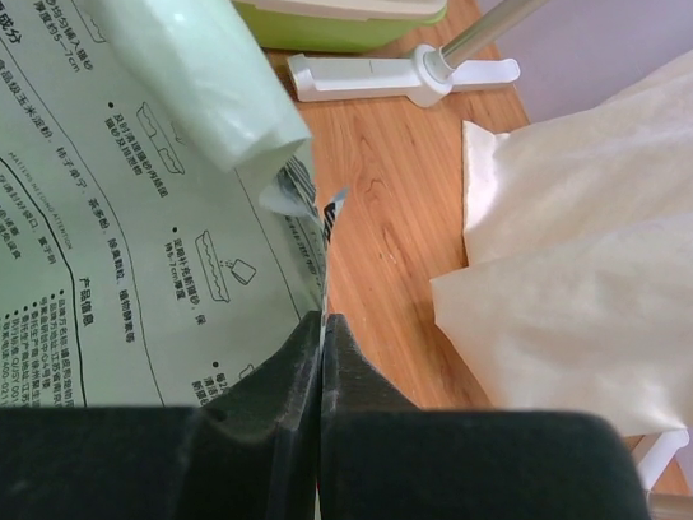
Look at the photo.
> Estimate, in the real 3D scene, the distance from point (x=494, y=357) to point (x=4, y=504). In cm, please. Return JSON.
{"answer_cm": 33.3}
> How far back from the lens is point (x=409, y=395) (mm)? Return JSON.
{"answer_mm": 380}
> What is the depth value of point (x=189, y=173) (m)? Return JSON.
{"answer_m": 0.171}
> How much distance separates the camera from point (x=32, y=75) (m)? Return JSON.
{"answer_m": 0.157}
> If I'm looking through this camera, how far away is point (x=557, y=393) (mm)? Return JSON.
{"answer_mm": 330}
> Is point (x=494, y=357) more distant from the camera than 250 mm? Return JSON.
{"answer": true}
